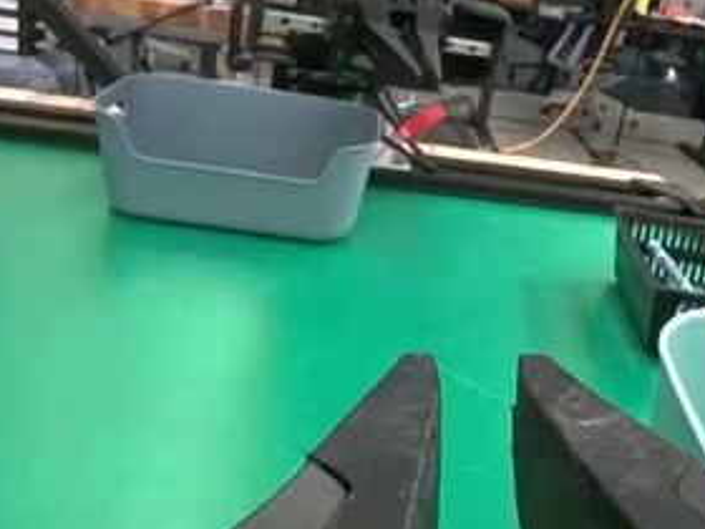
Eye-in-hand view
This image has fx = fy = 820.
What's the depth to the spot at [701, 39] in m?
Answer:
Approx. 4.200 metres
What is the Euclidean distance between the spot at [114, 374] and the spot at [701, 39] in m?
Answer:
Approx. 4.446 metres
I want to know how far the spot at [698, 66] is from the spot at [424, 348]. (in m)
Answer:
Approx. 4.907 metres
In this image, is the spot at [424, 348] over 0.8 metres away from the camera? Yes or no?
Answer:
No
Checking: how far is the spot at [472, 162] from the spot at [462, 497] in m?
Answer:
Approx. 0.494 metres
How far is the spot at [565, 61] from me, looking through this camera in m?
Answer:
Approx. 4.633 metres
